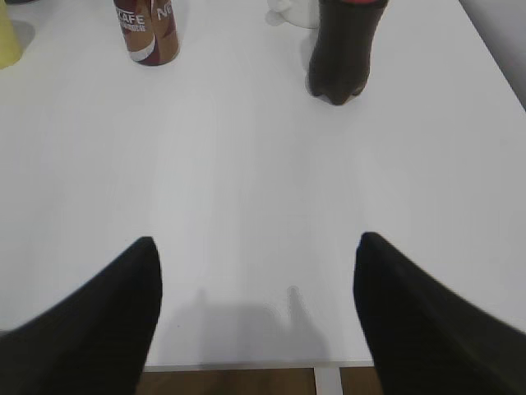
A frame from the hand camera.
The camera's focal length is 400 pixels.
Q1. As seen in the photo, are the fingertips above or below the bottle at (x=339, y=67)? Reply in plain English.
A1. In the photo, the fingertips are below the bottle at (x=339, y=67).

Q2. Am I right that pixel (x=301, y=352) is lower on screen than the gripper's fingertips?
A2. Yes.

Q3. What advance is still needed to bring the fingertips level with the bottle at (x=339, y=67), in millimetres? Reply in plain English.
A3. The gripper's remaining advance to be level with the bottle at (x=339, y=67) is 279 mm.

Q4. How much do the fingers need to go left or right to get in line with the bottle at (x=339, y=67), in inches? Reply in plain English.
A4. The left/right displacement of the bottle at (x=339, y=67) relative to the tool tip is 3.0 in right.

